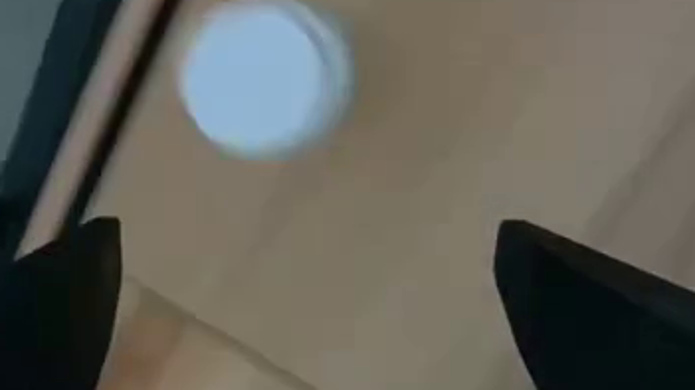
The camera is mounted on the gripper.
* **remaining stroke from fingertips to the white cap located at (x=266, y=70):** 8 centimetres
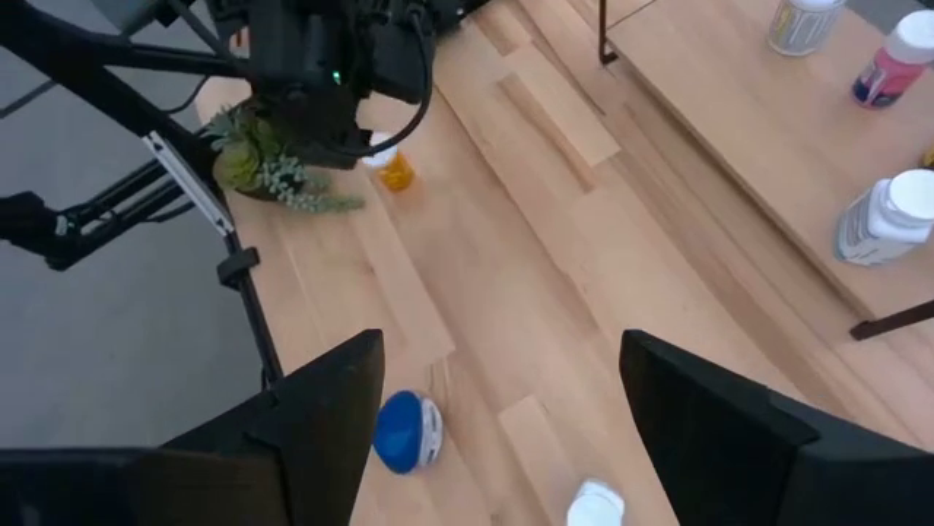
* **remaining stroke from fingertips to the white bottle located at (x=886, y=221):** 24 centimetres
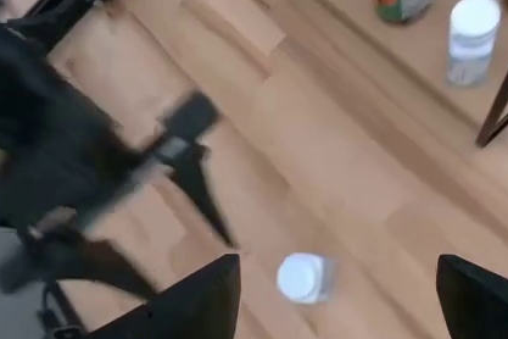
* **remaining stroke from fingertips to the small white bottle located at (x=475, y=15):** 27 centimetres
